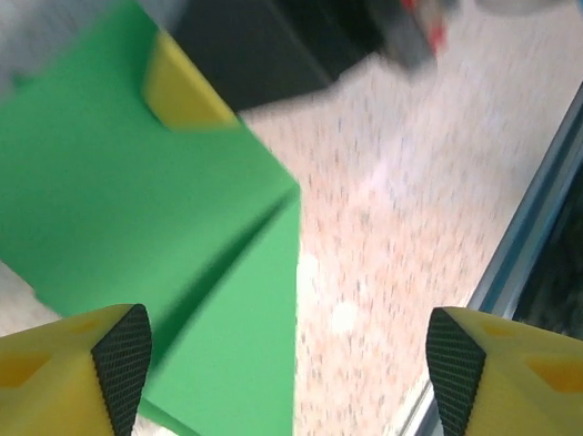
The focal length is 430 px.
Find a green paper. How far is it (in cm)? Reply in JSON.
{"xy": [108, 208], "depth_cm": 16.0}
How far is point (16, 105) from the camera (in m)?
0.153
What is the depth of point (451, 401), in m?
0.084
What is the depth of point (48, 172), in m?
0.154
